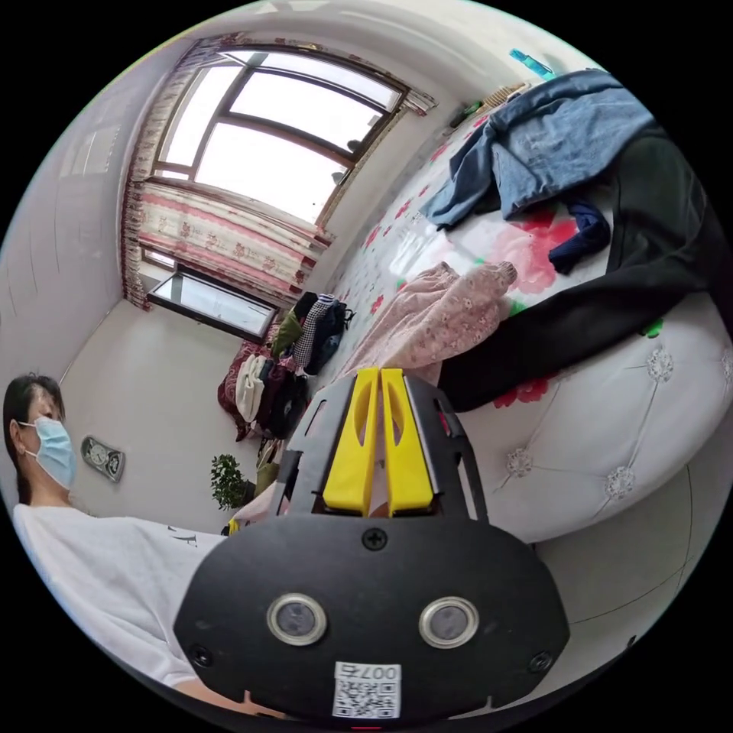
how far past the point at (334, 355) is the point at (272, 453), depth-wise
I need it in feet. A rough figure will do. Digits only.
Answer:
2
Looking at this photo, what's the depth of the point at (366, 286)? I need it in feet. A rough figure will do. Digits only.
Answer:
4
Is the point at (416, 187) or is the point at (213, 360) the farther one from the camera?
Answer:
point at (213, 360)
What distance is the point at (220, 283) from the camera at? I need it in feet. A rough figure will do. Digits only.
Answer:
7
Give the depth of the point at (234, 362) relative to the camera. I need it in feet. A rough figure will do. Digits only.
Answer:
8
